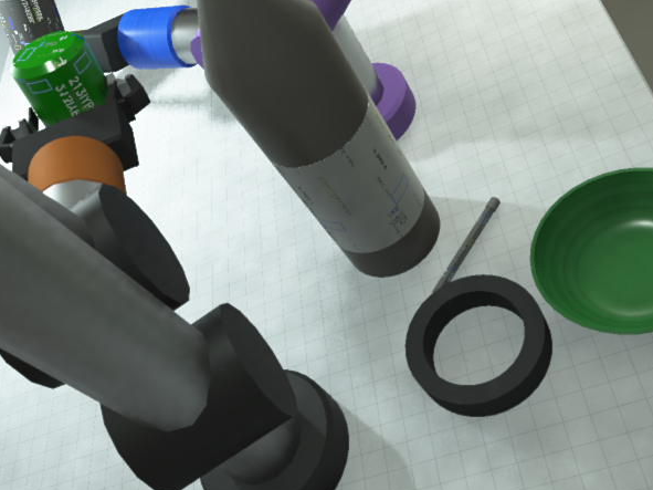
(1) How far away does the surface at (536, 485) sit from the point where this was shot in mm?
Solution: Close to 503 millimeters.
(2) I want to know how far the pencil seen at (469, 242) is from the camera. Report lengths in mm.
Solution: Depth: 622 millimeters.
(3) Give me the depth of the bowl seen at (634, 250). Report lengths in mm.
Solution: Roughly 558 millimeters from the viewpoint.
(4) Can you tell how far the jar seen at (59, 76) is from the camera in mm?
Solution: 631 millimeters from the camera.
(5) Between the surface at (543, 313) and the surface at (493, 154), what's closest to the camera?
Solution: The surface at (543, 313) is nearer the lens.
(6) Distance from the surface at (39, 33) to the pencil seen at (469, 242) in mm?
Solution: I'd say 592 millimeters.
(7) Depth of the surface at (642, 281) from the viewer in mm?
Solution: Close to 542 millimeters.
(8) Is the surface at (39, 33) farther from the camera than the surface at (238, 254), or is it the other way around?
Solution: I think the surface at (39, 33).
